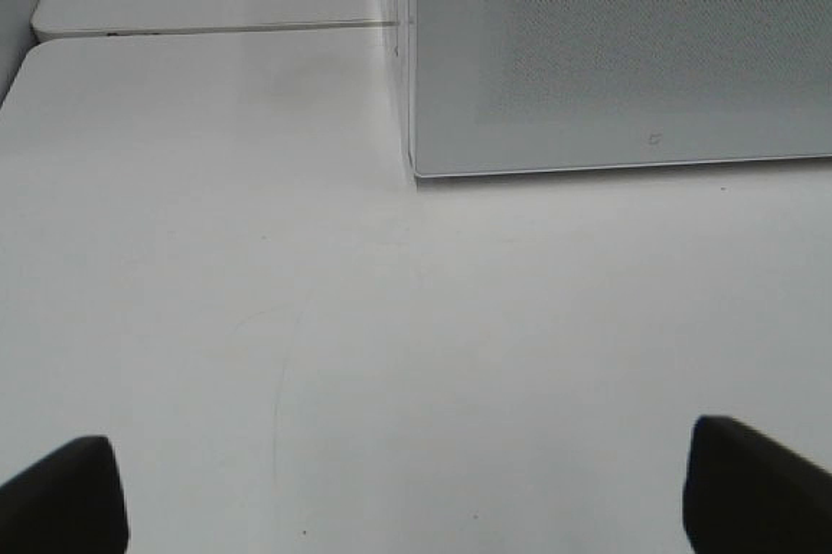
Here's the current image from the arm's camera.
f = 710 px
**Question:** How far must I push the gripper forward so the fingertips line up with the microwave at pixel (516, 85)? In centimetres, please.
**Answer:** Still 40.6 centimetres.

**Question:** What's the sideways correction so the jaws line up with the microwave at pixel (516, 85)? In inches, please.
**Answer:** Maybe 3.2 inches right.

